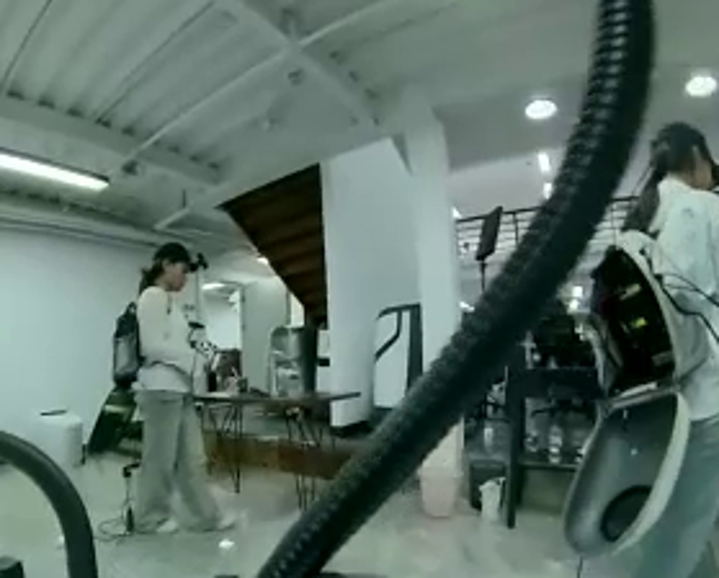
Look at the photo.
pixel (27, 169) camera depth (m) ... 2.39
farther item, pixel (106, 504) vs pixel (99, 107) ... pixel (99, 107)
pixel (184, 65) distance from viewpoint (m) ... 2.41
sensor-to-pixel (86, 205) distance (m) ... 3.79
farther one between pixel (454, 494) and pixel (143, 215) ... pixel (143, 215)
